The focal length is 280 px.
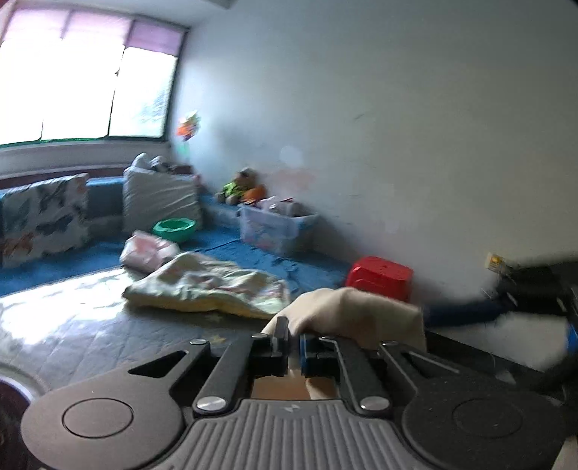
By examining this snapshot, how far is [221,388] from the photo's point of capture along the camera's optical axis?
0.217 feet

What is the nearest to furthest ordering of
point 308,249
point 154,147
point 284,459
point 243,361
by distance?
point 284,459 → point 243,361 → point 308,249 → point 154,147

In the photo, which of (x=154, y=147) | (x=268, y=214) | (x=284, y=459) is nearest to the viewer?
(x=284, y=459)

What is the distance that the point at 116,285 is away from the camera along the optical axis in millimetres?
465

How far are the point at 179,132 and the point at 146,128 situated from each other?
30.98 inches

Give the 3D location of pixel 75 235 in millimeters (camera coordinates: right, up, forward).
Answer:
(-1271, 27, 1304)

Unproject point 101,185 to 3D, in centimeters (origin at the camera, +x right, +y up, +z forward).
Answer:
(-125.7, 35.7, 155.5)

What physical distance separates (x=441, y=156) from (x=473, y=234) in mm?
447

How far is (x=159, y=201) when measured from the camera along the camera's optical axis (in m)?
1.806

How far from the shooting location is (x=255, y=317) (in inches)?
17.44

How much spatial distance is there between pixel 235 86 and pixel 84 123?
4.861ft

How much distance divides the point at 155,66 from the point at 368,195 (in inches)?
101.54

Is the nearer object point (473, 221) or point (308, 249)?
point (473, 221)

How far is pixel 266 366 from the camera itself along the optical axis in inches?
3.61

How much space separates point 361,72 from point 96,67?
2373mm

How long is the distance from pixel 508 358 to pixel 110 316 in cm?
182.1

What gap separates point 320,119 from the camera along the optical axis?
5.529 feet

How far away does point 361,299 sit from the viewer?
122mm

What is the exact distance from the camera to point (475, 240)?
1246 millimetres

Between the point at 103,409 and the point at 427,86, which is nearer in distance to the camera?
the point at 103,409

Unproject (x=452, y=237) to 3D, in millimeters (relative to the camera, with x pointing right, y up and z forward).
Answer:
(876, 1, 1317)

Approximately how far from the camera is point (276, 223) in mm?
1609

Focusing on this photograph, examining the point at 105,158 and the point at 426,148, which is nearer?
the point at 426,148
